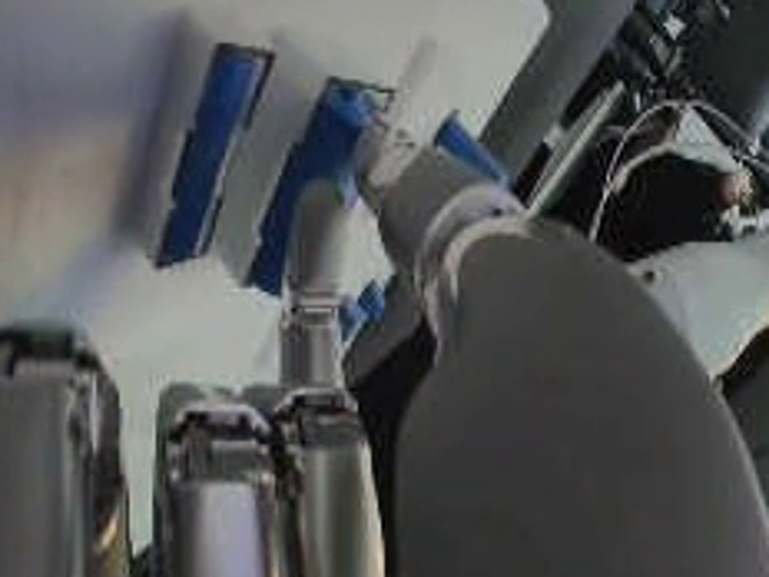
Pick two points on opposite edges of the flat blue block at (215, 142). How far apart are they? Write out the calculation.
Physical span ≈ 5.2 cm
Opposite edges: (178, 259), (246, 48)
Span in pixels = √((246 - 178)² + (259 - 48)²) = 222 px
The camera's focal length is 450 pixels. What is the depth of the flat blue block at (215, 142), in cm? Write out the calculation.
Depth = focal length × physical span / span in pixels = 450 × 5.2 / 222 = 10.5 cm
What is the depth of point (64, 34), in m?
0.065
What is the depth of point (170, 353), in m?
0.168
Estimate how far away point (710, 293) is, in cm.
35.7
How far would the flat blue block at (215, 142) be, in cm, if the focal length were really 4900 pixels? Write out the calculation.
Depth = focal length × physical span / span in pixels = 4900 × 5.2 / 222 = 114.8 cm
